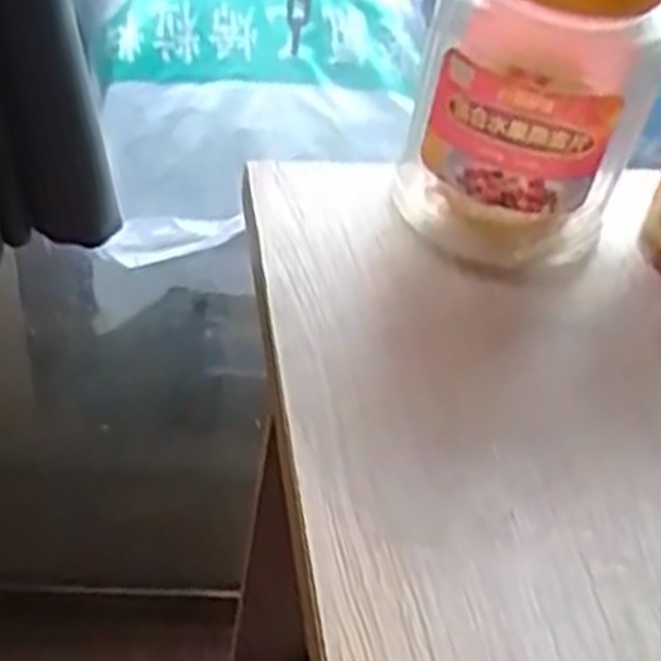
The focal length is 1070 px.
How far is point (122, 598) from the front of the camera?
48.08 inches

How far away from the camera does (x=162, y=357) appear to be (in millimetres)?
1270

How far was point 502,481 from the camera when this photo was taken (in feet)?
1.596

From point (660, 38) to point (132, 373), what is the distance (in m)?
0.863

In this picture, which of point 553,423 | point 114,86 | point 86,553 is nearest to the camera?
point 553,423

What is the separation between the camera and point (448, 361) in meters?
0.548

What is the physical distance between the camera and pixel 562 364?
0.560m

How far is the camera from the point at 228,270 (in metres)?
1.157

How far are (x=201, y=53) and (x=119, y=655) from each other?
0.690 meters

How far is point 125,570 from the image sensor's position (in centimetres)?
153.3

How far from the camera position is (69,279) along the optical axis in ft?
3.604

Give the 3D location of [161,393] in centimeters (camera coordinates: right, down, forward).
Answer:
(-21.0, 7.8, 132.2)

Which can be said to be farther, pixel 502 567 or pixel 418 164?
pixel 418 164

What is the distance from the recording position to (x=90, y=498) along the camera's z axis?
4.726 feet

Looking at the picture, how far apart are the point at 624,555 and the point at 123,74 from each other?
868 mm

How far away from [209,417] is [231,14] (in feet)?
1.605

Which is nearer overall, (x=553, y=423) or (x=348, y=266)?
(x=553, y=423)

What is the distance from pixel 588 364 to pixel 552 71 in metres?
0.153

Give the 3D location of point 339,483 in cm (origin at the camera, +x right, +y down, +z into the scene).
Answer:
(0.4, 6.8, 47.3)

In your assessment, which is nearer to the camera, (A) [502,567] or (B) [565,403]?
(A) [502,567]

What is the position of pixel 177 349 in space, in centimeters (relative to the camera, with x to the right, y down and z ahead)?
(-18.1, 2.3, 126.4)

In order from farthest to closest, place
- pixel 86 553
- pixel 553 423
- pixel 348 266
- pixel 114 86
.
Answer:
pixel 86 553
pixel 114 86
pixel 348 266
pixel 553 423

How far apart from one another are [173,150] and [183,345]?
239 millimetres
